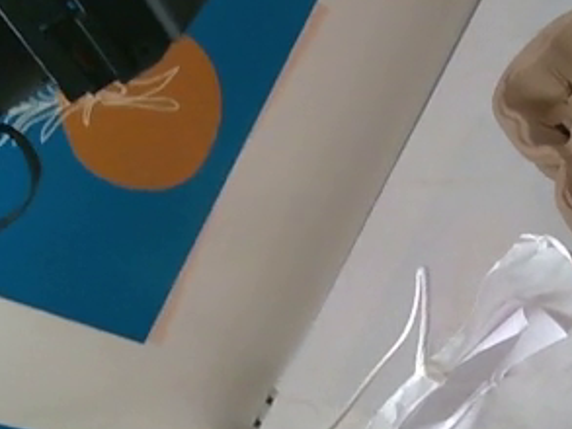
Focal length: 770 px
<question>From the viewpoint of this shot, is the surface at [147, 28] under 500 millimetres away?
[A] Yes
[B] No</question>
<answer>[A] Yes</answer>
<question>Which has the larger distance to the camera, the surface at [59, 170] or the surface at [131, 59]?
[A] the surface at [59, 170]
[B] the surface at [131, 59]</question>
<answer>[A] the surface at [59, 170]</answer>
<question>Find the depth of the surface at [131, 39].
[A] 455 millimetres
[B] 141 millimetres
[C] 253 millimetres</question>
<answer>[C] 253 millimetres</answer>
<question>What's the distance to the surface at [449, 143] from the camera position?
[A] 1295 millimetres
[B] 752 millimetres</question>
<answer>[B] 752 millimetres</answer>
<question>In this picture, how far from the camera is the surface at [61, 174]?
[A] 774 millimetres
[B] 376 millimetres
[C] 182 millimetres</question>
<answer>[A] 774 millimetres</answer>
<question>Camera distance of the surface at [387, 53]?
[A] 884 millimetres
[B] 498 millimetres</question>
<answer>[A] 884 millimetres</answer>
